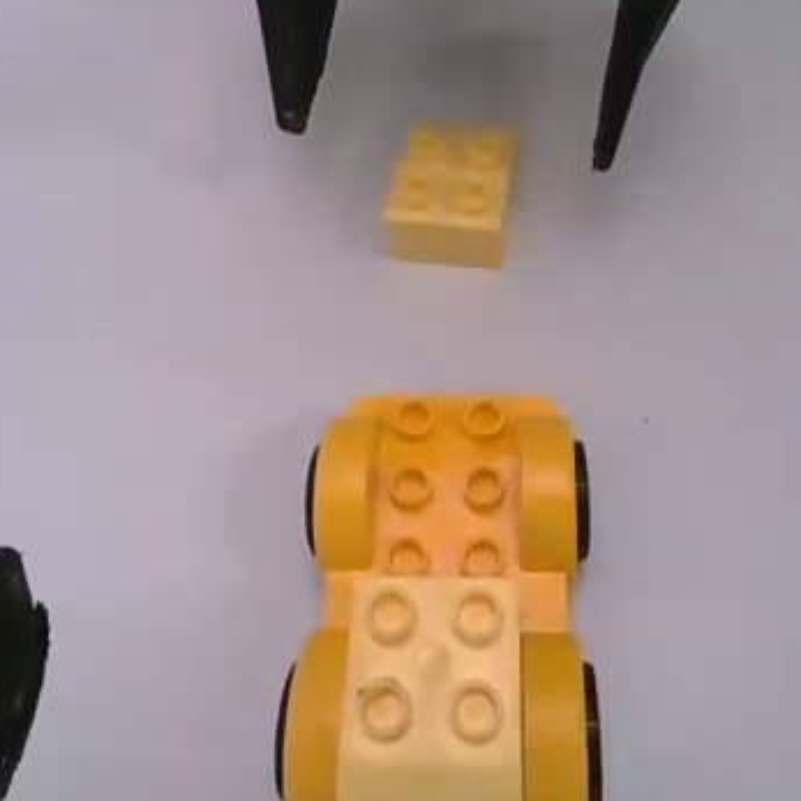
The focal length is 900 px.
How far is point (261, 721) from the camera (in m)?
0.195
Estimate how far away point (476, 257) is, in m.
0.257
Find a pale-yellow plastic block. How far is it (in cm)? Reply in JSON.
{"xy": [432, 695], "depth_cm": 16.0}
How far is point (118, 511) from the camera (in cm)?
22.4
